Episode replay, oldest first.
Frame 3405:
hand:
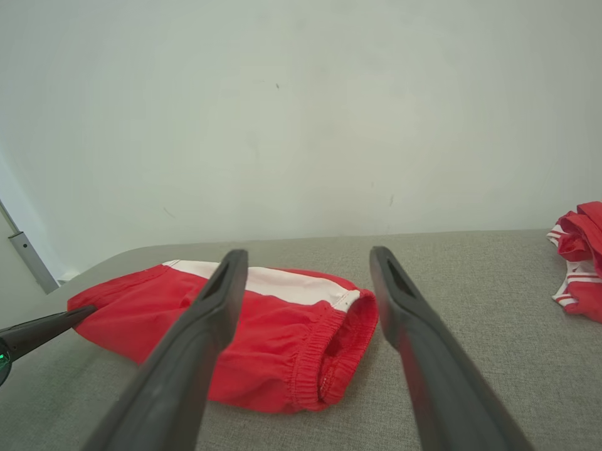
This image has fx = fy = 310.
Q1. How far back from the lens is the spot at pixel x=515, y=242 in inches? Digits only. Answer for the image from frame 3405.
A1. 13.7

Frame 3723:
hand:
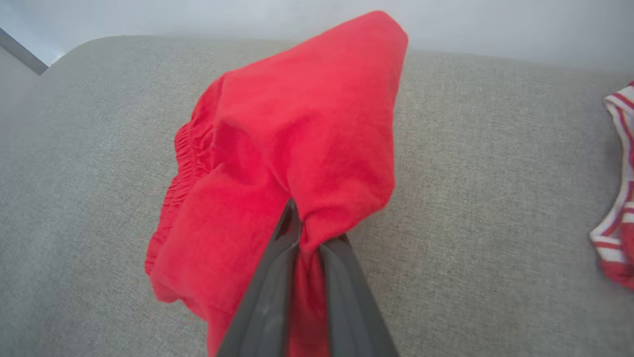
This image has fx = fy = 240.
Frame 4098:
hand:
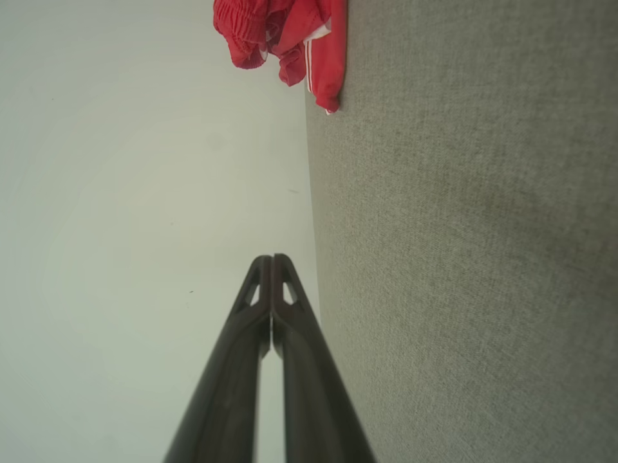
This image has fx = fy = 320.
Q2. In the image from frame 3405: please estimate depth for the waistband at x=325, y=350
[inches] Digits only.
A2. 8.5

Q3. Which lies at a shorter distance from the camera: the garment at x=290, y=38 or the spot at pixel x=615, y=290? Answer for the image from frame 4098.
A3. spot at pixel x=615, y=290

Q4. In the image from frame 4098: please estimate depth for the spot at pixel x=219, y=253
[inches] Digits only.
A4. 23.6

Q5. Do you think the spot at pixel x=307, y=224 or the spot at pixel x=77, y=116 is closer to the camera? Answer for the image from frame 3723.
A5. spot at pixel x=307, y=224

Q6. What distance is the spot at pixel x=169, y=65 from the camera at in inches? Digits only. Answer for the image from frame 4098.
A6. 17.2

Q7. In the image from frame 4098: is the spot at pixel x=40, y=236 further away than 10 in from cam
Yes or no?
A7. yes

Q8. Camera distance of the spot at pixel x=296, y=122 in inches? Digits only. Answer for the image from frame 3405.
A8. 22.4

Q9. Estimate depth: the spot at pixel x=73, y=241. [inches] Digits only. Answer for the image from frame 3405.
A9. 38.6

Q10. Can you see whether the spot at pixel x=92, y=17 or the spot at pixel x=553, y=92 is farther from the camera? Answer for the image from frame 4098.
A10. spot at pixel x=92, y=17

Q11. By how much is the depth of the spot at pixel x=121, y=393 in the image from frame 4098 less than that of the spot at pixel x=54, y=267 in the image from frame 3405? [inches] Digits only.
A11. 14.1

